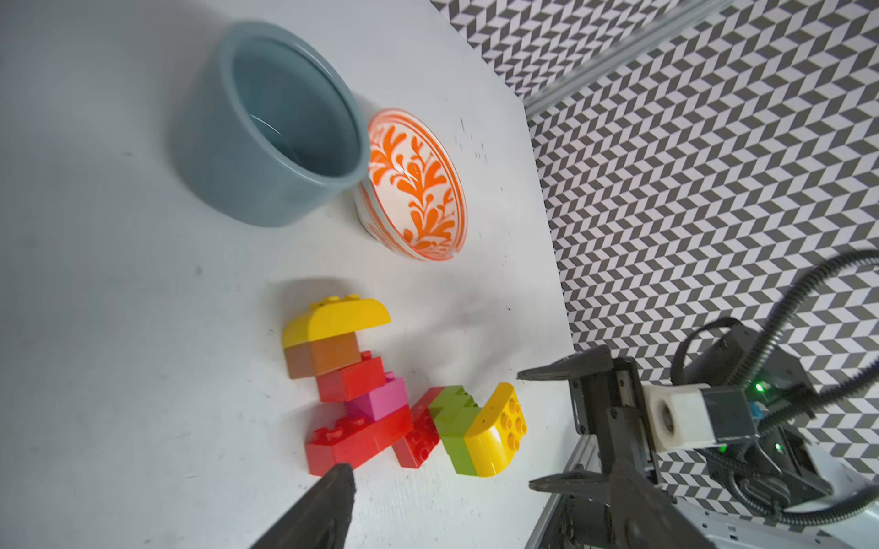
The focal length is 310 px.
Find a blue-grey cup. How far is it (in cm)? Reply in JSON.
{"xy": [257, 98], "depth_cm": 17.3}
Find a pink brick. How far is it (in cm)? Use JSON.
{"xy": [386, 399], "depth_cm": 22.0}
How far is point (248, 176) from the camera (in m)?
0.153
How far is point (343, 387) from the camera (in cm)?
19.9
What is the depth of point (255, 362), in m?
0.184
